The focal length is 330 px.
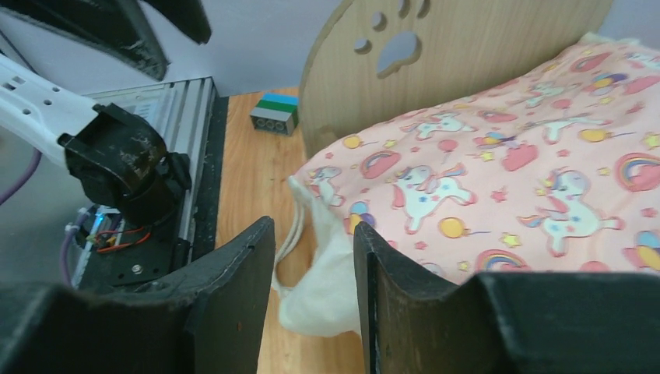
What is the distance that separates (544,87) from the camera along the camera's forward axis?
1.094 ft

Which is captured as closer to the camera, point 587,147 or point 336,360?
point 587,147

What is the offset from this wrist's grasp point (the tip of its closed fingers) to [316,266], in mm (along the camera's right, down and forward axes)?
(-1, 41, 94)

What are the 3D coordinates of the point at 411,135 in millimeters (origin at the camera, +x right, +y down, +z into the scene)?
(71, -41, 278)

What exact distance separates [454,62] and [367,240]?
0.982 ft

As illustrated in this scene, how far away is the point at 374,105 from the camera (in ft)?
1.14

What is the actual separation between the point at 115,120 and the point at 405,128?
291mm

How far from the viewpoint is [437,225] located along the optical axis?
8.50 inches

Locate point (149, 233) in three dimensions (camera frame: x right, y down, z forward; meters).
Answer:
(-0.218, 0.059, 0.407)

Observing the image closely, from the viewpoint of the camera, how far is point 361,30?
28.2 centimetres

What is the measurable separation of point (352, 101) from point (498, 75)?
192mm

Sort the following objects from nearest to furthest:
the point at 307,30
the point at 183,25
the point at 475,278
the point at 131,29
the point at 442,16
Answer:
the point at 475,278
the point at 131,29
the point at 183,25
the point at 442,16
the point at 307,30

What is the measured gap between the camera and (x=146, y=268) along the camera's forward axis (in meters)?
0.38

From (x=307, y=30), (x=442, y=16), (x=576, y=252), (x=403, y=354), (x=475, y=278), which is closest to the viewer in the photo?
(x=475, y=278)

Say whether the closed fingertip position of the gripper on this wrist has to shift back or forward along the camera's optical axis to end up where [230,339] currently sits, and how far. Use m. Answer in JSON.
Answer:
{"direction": "back", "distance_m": 0.057}

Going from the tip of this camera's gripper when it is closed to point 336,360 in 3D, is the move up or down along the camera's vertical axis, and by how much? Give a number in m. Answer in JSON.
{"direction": "down", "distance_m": 0.148}

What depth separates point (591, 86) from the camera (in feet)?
0.92

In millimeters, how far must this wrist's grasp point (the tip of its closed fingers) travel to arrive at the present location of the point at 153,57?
123

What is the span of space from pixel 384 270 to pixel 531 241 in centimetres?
15.9

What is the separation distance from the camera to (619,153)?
0.22 m

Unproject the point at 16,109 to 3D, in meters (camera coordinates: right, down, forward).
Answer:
(-0.284, -0.069, 0.303)

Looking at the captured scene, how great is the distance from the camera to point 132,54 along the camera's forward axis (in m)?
0.17

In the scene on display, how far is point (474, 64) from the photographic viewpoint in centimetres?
36.3

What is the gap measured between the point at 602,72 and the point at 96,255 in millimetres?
565

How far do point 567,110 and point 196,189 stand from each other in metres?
0.45

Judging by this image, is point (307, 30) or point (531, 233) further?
point (307, 30)
